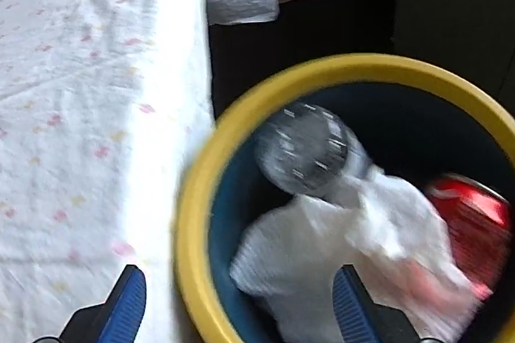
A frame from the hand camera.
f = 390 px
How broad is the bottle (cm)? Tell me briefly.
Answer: Best guess: 6.1cm.
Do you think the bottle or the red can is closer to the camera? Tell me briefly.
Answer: Going with the red can.
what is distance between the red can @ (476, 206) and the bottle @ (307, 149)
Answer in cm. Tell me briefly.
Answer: approx 11.2cm
